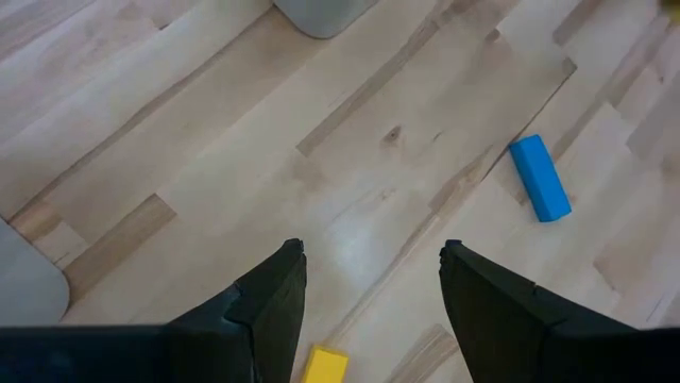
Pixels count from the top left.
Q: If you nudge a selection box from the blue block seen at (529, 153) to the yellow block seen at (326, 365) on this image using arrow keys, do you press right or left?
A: left
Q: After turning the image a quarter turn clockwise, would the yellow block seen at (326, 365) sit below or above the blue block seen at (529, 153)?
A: above
